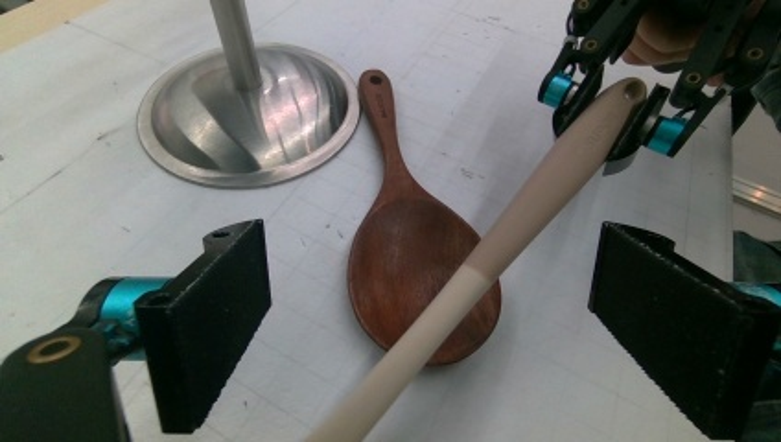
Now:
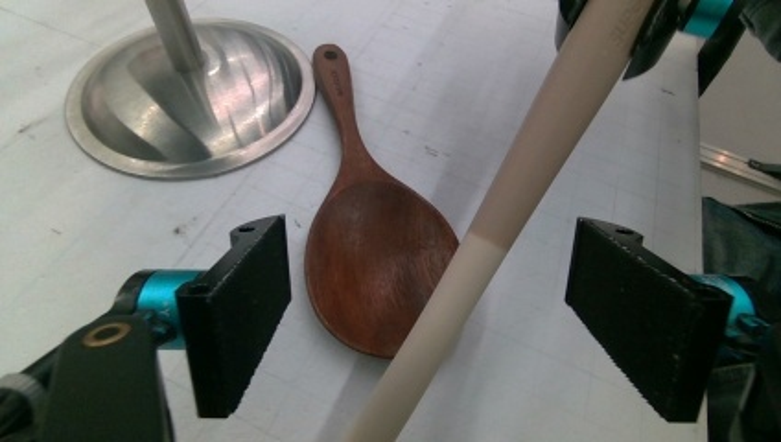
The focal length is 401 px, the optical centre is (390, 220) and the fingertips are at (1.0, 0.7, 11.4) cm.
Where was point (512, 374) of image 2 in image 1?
[540, 389]
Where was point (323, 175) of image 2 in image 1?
[366, 191]
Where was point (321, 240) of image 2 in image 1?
[363, 250]
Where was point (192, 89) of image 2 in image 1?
[248, 106]
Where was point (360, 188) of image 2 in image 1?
[400, 205]
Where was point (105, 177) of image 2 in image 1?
[169, 183]
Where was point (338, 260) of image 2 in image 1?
[378, 270]
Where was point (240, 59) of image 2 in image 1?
[289, 81]
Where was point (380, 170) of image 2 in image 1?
[419, 188]
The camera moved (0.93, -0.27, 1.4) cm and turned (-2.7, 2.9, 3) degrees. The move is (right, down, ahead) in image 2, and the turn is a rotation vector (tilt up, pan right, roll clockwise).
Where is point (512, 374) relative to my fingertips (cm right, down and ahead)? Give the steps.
Match in image 1: (540, 389)
Lens distortion: small
Corrected for the turn = (540, 389) rotated by (2.7, -2.9, -3) degrees = (523, 357)
Shift in y = 357 - 374 = -17 px
Pixels from centre = 357 - 220 = 137 px
Depth = (focal length * move down - pixels from centre * move ahead) / shift = (401 * (-0.27) - 137 * 1.4) / (-17) = (-108.27 - 191.8) / (-17) = -300.07 / (-17) = 17.7 cm
Right of the camera = (x - centre x) * depth / focal length = (512 - 390) * 17.7 / 401 = 5.4 cm
Down from the camera = (y - centre y) * depth / focal length = (374 - 220) * 17.7 / 401 = 6.8 cm
From the fingertips = (right, down, depth) - fingertips = (5.4, 6.8, 17.7) - (1.0, 0.7, 11.4) = (4.4, 6.1, 6.3) cm
Would closing now pinch that exact spot? no
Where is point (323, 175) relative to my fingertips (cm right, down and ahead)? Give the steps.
Match in image 1: (366, 191)
Lens distortion: small
Corrected for the turn = (366, 191) rotated by (2.7, -2.9, -3) degrees = (343, 174)
Shift in x = 343 - 323 = 20 px
Pixels from centre = 343 - 390 = -47 px
Depth = (focal length * move right - pixels from centre * move ahead) / shift = (401 * 0.93 - (-47) * 1.4) / 20 = (372.93 - (-65.8)) / 20 = 438.73 / 20 = 21.9 cm
Right of the camera = (x - centre x) * depth / focal length = (323 - 390) * 21.9 / 401 = -3.7 cm
Down from the camera = (y - centre y) * depth / focal length = (175 - 220) * 21.9 / 401 = -2.5 cm
From the fingertips = (right, down, depth) - fingertips = (-3.7, -2.5, 21.9) - (1.0, 0.7, 11.4) = (-4.7, -3.2, 10.5) cm
Would closing now pinch that exact spot? no
